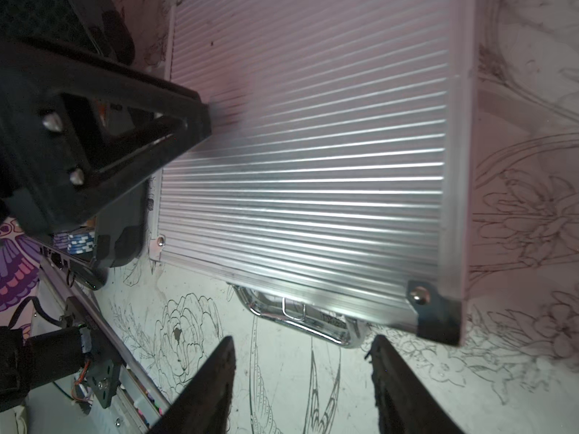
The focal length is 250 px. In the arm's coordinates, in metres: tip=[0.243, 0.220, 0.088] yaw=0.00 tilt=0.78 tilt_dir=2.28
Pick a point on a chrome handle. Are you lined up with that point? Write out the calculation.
Chrome handle: at (346, 332)
Going straight down, the gripper lands at: (370, 304)
Error right in the image ≈ -0.017 m
Error up in the image ≈ -0.020 m
Image right, in the arm's axes = (cos(yaw), sin(yaw)) = (cos(0.00), sin(0.00)) = (1.000, 0.000)
Image up, in the arm's axes = (-sin(yaw), cos(yaw)) = (0.000, 1.000)
Move = error right × image right + error up × image up = -0.017 × (1.000, 0.000) + (-0.020) × (0.000, 1.000) = (-0.017, -0.020) m
New position = tip + move = (0.243, 0.220) + (-0.017, -0.020) = (0.226, 0.200) m
Distance to move = √((-0.017)² + (-0.020)²) = 0.026 m
Lined up (within 0.02 m)? 0.026 ≥ 0.02, so no
